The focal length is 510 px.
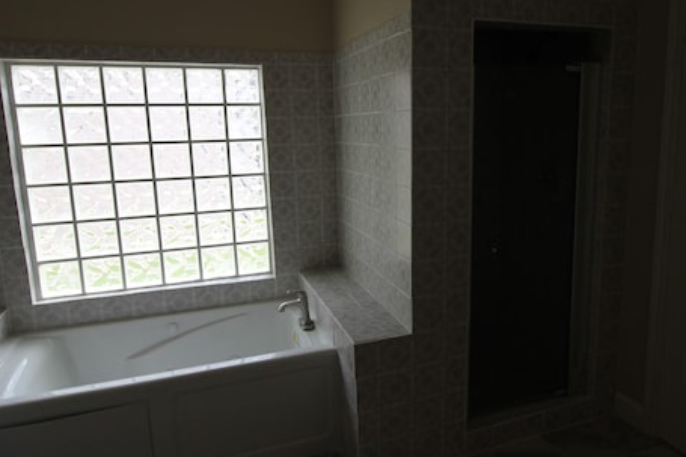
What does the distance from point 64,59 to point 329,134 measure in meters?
1.41

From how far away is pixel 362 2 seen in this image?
95.4 inches

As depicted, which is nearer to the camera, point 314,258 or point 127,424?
point 127,424

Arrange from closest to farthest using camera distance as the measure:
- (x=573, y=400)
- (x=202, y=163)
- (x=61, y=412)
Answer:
(x=61, y=412), (x=573, y=400), (x=202, y=163)

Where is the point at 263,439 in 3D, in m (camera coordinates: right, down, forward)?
(-0.36, 0.96, 2.35)

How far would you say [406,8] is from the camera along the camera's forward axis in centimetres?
195

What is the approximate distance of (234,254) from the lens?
125 inches

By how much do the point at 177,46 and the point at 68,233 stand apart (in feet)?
3.85

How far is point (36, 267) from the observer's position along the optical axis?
9.42 feet

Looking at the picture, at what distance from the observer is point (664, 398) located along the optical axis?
2.27 meters

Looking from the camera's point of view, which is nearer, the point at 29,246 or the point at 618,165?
the point at 618,165

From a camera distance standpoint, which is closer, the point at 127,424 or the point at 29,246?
the point at 127,424

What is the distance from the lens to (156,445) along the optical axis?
2.22 meters

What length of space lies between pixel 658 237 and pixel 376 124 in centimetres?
138

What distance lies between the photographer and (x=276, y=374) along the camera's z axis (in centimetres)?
232

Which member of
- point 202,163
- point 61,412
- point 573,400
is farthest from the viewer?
point 202,163

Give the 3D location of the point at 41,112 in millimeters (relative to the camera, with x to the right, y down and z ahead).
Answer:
(-1552, -603, 2753)

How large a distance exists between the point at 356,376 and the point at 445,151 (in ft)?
3.27

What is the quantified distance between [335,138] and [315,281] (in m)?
0.87

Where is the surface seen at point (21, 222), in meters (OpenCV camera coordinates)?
(-1.64, -0.03, 2.74)

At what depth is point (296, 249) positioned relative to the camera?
124 inches

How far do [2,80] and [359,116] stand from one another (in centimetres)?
175

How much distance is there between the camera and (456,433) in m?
2.30
